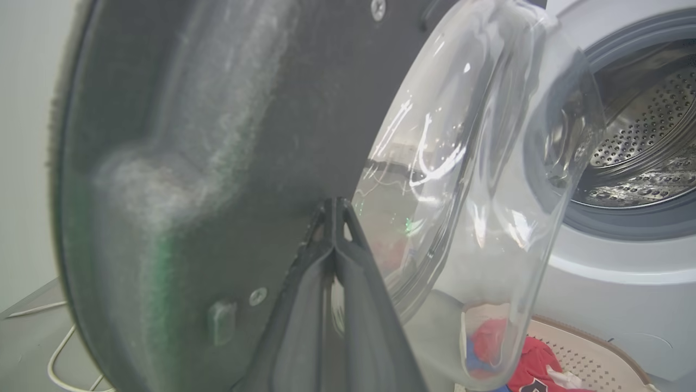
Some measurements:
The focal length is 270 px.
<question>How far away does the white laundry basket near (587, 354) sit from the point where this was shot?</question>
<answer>Roughly 0.472 m.</answer>
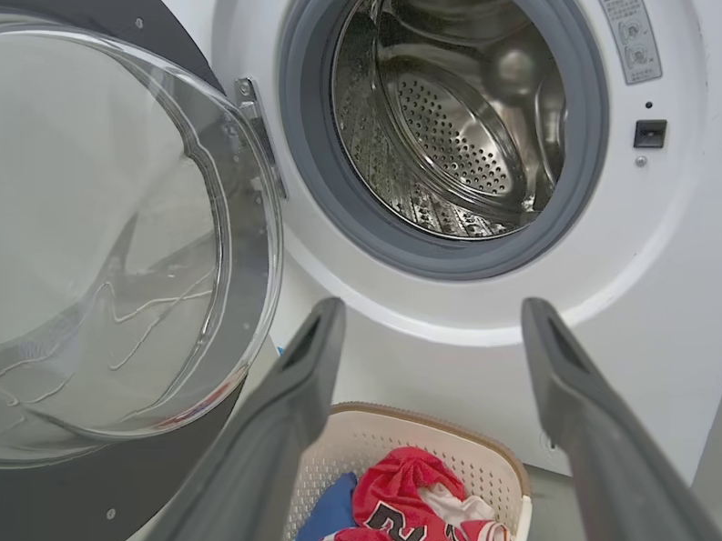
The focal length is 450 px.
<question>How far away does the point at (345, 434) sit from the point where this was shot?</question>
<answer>Roughly 0.618 m.</answer>
